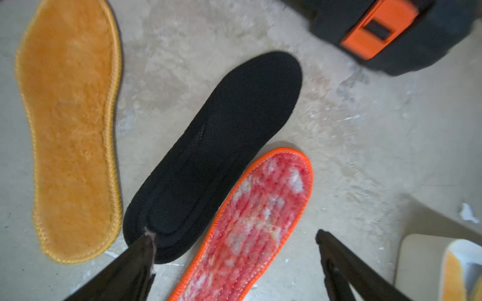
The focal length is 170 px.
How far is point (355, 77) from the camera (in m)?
0.219
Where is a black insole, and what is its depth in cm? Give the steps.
Location: (246, 110)
Endpoints: (154, 232), (289, 54)
Size in the image = √((289 − 154)² + (232 − 54)²) = 223 px
Real size ≈ 21.9 cm
Distance = focal length × real size ÷ size in the image = 170 × 21.9 ÷ 223 = 16.7 cm
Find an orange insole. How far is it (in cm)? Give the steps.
Location: (258, 215)
Endpoints: (216, 215), (276, 254)
Size in the image = √((276 − 216)² + (254 − 215)²) = 72 px
Real size ≈ 6.7 cm
Distance = focal length × real size ÷ size in the image = 170 × 6.7 ÷ 72 = 15.8 cm
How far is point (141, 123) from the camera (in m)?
0.162
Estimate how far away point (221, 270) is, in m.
0.149
